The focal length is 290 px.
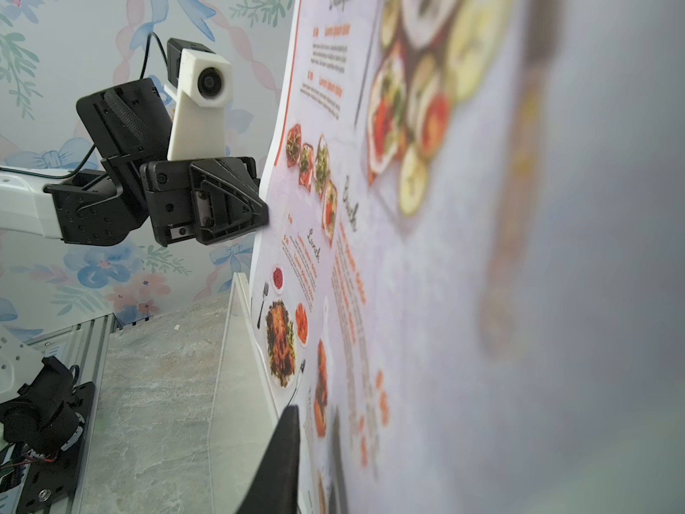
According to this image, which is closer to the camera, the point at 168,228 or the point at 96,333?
the point at 168,228

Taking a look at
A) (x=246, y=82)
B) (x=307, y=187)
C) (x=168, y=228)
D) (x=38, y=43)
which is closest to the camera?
(x=307, y=187)

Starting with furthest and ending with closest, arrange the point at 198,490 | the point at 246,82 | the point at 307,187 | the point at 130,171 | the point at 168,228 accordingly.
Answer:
the point at 246,82 > the point at 198,490 > the point at 130,171 > the point at 168,228 > the point at 307,187

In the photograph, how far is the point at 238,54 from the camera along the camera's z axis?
61.5 cm

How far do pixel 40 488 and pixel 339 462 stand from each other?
0.586 m

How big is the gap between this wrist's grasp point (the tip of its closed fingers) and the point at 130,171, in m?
0.299

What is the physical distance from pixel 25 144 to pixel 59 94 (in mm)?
112

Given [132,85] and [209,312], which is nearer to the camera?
[132,85]

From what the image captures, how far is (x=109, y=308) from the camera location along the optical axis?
70.7cm

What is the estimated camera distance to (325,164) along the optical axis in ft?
0.453

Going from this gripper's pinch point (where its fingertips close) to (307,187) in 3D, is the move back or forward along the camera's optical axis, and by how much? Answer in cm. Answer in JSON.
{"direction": "forward", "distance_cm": 6.6}

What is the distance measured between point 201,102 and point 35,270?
70.0 centimetres

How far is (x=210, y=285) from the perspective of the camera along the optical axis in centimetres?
81.6

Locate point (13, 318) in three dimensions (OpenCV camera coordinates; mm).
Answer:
(-754, 131, 612)

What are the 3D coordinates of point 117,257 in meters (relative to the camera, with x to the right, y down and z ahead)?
(-0.548, 0.001, 0.666)

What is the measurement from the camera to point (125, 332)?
665 mm

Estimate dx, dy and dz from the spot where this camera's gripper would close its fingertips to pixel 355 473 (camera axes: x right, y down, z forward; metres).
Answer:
(0.008, -0.005, -0.030)

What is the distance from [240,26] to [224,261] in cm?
52.9

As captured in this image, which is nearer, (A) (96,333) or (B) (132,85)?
(B) (132,85)

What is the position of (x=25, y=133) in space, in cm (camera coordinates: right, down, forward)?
(-58.6, -21.3, 49.5)

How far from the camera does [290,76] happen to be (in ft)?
0.628

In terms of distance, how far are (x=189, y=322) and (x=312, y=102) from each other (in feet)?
2.240

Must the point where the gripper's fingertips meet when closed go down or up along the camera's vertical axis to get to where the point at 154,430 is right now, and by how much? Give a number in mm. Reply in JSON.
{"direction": "down", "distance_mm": 231}

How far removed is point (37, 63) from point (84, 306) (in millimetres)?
489

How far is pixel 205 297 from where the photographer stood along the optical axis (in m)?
0.823

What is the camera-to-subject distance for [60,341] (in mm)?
640

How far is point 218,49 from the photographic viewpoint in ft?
1.945
